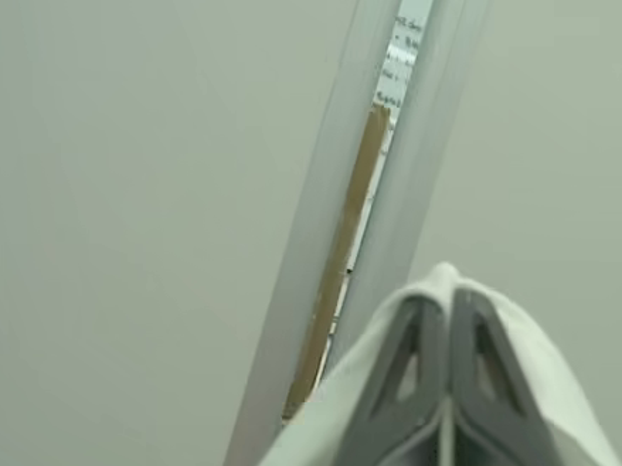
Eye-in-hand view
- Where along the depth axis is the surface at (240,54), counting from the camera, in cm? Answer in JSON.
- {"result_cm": 48.3}
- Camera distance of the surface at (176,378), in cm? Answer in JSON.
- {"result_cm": 45.9}
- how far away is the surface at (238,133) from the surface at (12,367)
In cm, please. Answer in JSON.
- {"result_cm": 20.0}
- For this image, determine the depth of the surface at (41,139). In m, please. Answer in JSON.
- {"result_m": 0.438}
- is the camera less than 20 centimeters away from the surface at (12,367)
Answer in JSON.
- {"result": false}
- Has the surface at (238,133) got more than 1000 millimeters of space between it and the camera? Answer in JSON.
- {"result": false}
